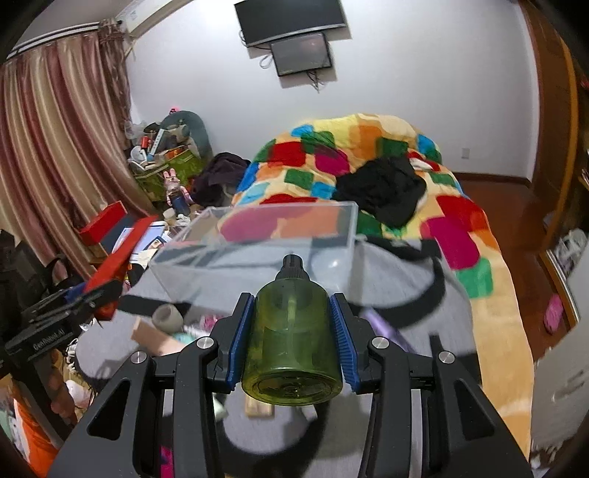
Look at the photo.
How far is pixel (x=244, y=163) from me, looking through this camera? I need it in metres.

It's roughly 1.15 metres from the lens.

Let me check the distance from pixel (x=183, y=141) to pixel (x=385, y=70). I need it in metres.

Just about 1.69 metres.

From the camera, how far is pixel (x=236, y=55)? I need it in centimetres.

I'd say 126 centimetres.

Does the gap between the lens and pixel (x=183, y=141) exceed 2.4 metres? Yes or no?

no

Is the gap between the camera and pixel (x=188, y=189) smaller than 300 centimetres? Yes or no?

yes

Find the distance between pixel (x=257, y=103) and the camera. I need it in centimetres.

Depth: 152 centimetres.

